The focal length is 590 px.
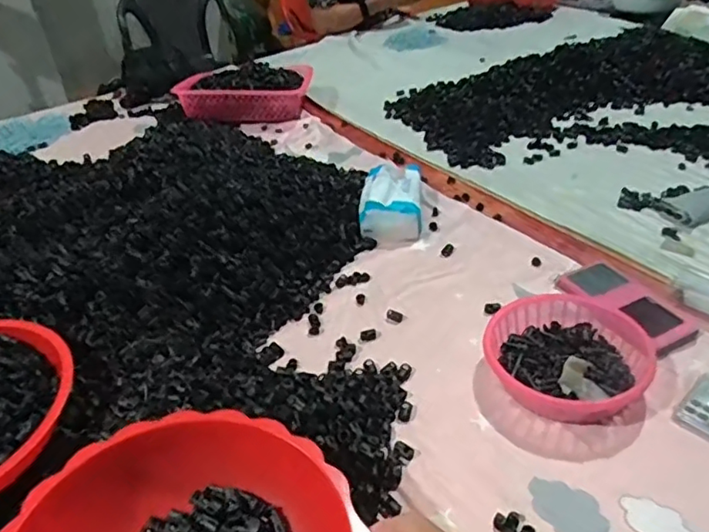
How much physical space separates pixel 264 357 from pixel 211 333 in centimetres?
6.9

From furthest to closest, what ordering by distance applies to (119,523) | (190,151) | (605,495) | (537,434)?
(190,151) > (537,434) > (605,495) > (119,523)

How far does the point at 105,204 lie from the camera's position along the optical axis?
37.11 inches

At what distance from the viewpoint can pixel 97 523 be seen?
0.450 m

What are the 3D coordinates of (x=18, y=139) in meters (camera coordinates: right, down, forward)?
(-0.768, -0.288, 1.372)

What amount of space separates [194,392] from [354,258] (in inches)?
13.38

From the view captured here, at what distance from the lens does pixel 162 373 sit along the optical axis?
2.024ft

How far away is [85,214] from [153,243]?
0.258 m

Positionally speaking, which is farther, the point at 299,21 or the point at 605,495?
the point at 299,21

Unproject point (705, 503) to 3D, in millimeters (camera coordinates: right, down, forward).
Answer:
(308, 208, 516)

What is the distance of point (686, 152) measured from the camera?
1.085m

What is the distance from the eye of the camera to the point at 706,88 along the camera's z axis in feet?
4.382

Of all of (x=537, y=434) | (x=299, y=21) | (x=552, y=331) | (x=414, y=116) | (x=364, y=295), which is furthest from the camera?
(x=299, y=21)

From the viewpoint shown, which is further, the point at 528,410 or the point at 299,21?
the point at 299,21

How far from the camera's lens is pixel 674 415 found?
593mm

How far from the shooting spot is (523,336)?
681mm

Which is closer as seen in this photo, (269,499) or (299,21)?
(269,499)

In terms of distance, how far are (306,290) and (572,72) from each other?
970mm

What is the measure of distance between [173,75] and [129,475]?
1.374 metres

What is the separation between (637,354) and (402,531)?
1.335 ft

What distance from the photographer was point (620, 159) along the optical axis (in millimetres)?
1101

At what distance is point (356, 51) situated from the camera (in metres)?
1.839

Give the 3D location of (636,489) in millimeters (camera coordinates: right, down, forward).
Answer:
(254, 201, 529)
